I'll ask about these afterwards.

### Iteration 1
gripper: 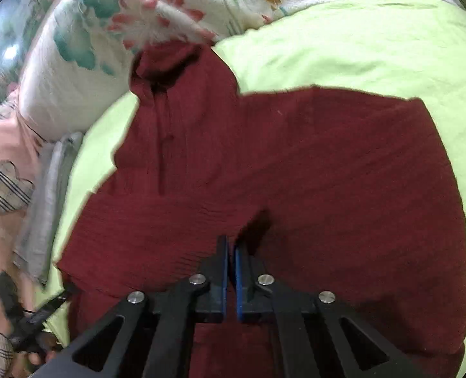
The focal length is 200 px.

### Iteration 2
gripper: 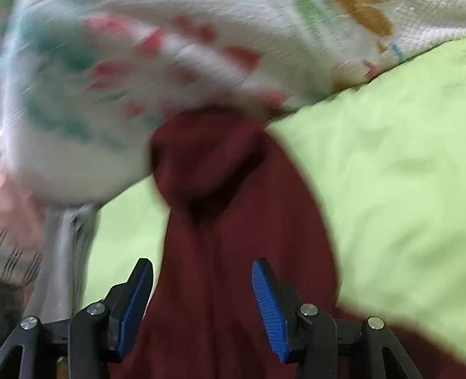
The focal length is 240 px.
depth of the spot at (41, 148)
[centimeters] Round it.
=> 36 centimeters.
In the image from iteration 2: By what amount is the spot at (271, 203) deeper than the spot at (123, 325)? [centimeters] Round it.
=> 13 centimeters.
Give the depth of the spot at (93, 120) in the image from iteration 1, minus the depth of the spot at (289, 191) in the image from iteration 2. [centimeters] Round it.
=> 26 centimeters.
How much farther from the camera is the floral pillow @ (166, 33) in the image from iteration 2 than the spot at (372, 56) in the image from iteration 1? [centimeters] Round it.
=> 5 centimeters.
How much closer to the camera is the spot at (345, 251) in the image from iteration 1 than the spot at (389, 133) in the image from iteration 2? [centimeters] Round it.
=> 5 centimeters.
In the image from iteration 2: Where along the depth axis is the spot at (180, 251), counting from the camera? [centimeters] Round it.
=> 23 centimeters.
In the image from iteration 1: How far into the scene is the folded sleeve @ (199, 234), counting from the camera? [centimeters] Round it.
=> 16 centimeters.
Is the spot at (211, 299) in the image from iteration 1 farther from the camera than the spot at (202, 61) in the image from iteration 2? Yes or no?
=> No.
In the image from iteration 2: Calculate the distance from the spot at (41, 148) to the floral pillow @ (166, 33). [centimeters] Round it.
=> 36 centimeters.
